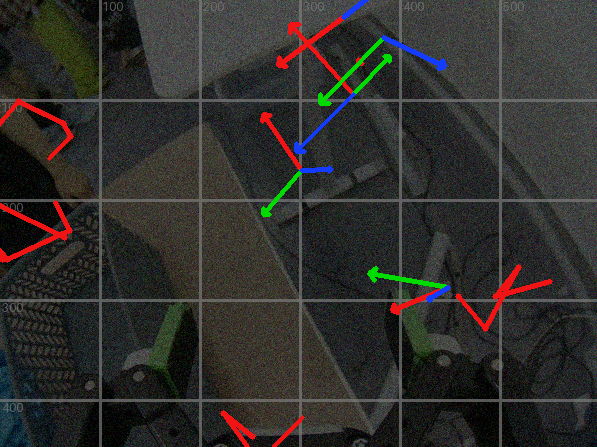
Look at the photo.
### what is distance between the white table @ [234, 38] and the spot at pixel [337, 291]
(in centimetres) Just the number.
98

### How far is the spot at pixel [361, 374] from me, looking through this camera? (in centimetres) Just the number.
116

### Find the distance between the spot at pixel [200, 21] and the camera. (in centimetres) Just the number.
67

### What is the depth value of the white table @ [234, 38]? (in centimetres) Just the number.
60

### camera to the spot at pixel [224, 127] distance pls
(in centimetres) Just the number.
169

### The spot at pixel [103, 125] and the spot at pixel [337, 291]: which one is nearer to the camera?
spot at pixel [337, 291]

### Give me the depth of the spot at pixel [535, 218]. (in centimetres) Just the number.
126

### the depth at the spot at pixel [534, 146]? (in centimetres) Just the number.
116

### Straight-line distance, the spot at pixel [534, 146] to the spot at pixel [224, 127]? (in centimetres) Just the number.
150

